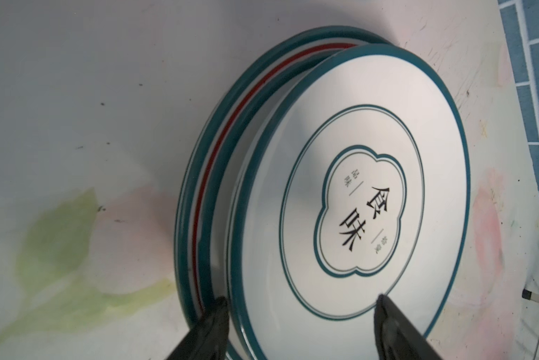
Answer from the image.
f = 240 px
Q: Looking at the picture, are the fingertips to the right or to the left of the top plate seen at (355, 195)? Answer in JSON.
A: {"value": "left"}
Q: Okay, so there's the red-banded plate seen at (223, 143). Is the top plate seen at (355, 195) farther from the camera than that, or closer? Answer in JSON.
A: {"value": "farther"}
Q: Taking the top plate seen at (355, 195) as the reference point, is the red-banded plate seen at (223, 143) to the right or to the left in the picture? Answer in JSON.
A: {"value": "left"}
